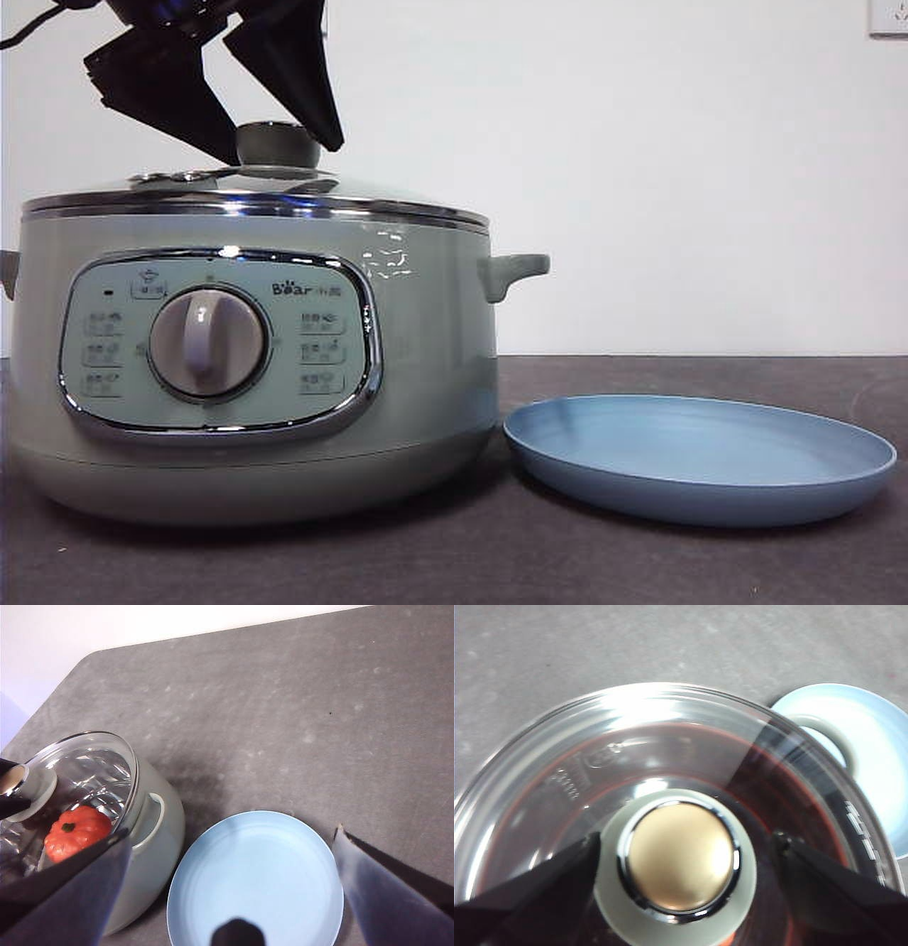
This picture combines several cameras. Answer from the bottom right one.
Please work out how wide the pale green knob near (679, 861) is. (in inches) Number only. 1.5
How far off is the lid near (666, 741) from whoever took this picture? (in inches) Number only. 8.7
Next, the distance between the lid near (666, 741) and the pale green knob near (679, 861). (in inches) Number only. 4.7
